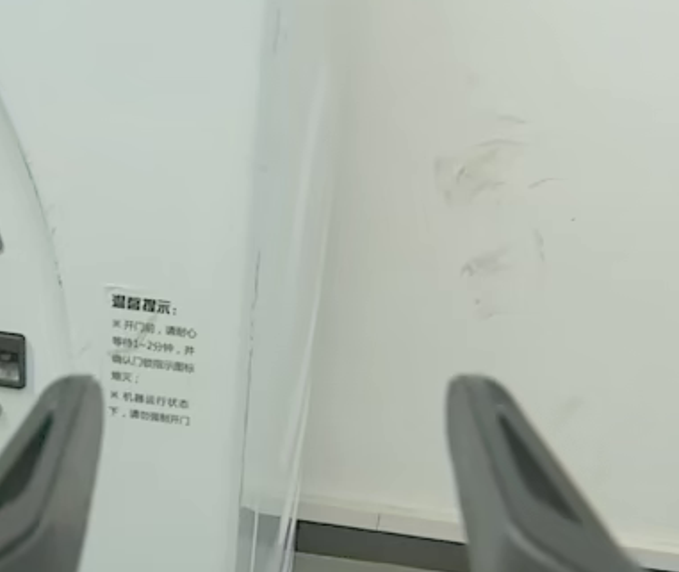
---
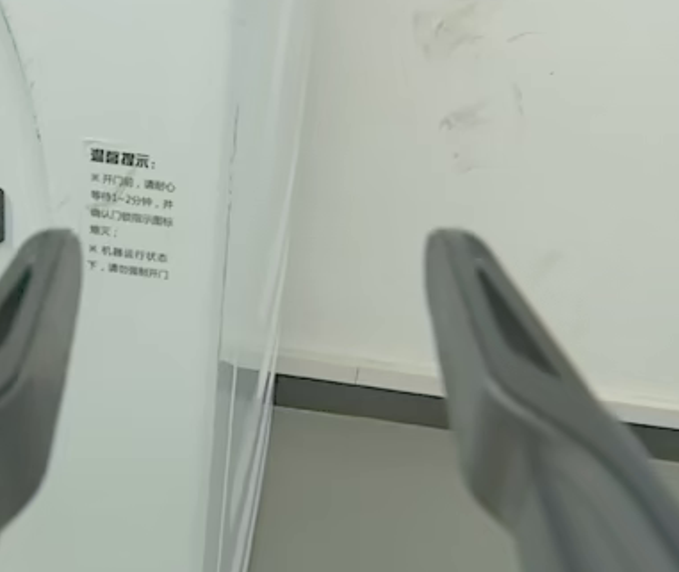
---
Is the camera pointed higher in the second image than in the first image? No
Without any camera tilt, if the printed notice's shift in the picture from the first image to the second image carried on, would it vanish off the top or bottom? Top
